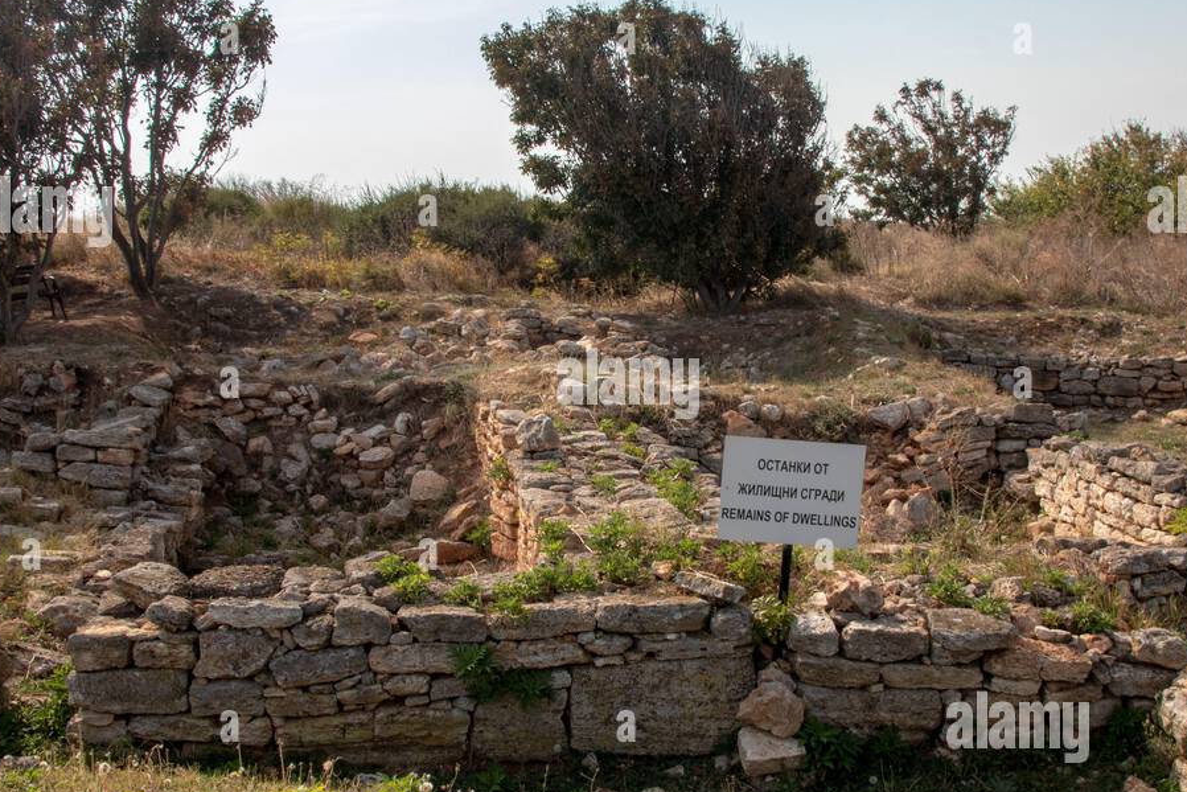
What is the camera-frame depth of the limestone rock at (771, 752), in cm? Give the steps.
Opposite edges: (737, 752), (805, 752)
Real span parallel to the image plane ≈ 33.0 cm
Span in pixels = 805 − 737 = 68 px
Focal length ≈ 1170 px
Depth = focal length × real span ÷ span in pixels = 1170 × 33.0 ÷ 68 = 567.8 cm
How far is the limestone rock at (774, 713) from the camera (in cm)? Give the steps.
Opposite edges: (737, 711), (805, 711)
Real span parallel to the image plane ≈ 33.4 cm
Span in pixels = 805 − 737 = 68 px
Depth = focal length × real span ÷ span in pixels = 1170 × 33.4 ÷ 68 = 574.7 cm
